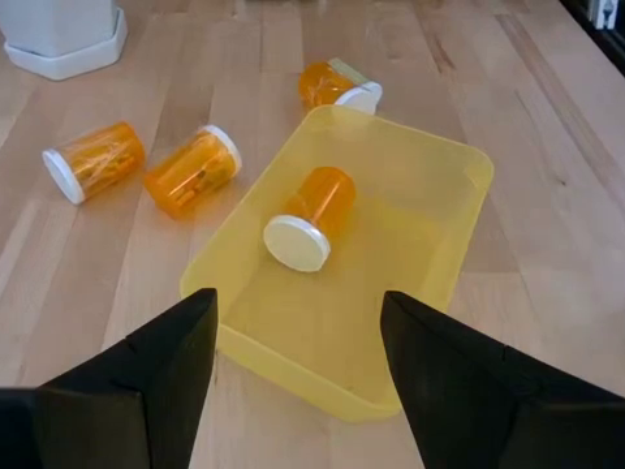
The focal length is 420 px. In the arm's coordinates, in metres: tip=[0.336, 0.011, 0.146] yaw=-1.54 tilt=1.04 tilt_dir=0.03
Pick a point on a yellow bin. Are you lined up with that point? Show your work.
Yellow bin: at (298, 318)
Where the gripper would land if lowered vertically: (286, 456)
Gap right in the picture ≈ 0.012 m
Gap up in the picture ≈ 0.082 m
Picture right, in the arm's axes = (cos(yaw), sin(yaw)) = (cos(-1.54), sin(-1.54)) = (0.031, -1.000)
Picture up, in the arm's axes = (-sin(yaw), cos(yaw)) = (1.000, 0.031)
Move = gap right × picture right + gap up × picture up = 0.012 × (0.031, -1.000) + 0.082 × (1.000, 0.031) = (0.082, -0.009) m
Target = tip + move = (0.336, 0.011) + (0.082, -0.009) = (0.418, 0.002) m
Distance to move = √(0.082² + (-0.009)²) = 0.082 m
Lined up (within 0.02 m)? 0.082 ≥ 0.02, so no
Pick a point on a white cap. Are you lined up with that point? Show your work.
White cap: at (298, 245)
Where the gripper would land if lowered vertically: (286, 456)
Gap right in the picture ≈ 0.012 m
Gap up in the picture ≈ 0.119 m
Picture right, in the arm's axes = (cos(yaw), sin(yaw)) = (cos(-1.54), sin(-1.54)) = (0.031, -1.000)
Picture up, in the arm's axes = (-sin(yaw), cos(yaw)) = (1.000, 0.031)
Move = gap right × picture right + gap up × picture up = 0.012 × (0.031, -1.000) + 0.119 × (1.000, 0.031) = (0.119, -0.008) m
Target = tip + move = (0.336, 0.011) + (0.119, -0.008) = (0.455, 0.003) m
Distance to move = √(0.119² + (-0.008)²) = 0.119 m
Lined up (within 0.02 m)? 0.119 ≥ 0.02, so no
